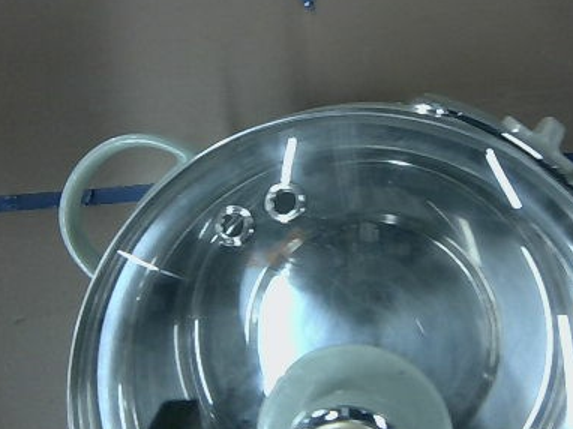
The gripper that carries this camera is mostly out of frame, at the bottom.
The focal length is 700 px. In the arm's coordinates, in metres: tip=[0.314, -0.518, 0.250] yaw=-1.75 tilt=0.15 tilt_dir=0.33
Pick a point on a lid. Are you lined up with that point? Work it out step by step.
Lid: at (407, 233)
Going straight down, the gripper lands at: (410, 277)
Offset right in the picture ≈ -0.001 m
Offset up in the picture ≈ 0.024 m
Picture right, in the arm's axes = (cos(yaw), sin(yaw)) = (cos(-1.75), sin(-1.75)) = (-0.178, -0.984)
Picture up, in the arm's axes = (-sin(yaw), cos(yaw)) = (0.984, -0.178)
Move = offset right * picture right + offset up * picture up = -0.001 * (-0.178, -0.984) + 0.024 * (0.984, -0.178) = (0.024, -0.003) m
New position = tip + move = (0.314, -0.518) + (0.024, -0.003) = (0.338, -0.521) m
Length of the move = sqrt(0.024^2 + (-0.003)^2) = 0.024 m
Lined up (within 0.02 m)? 0.024 >= 0.02, so no
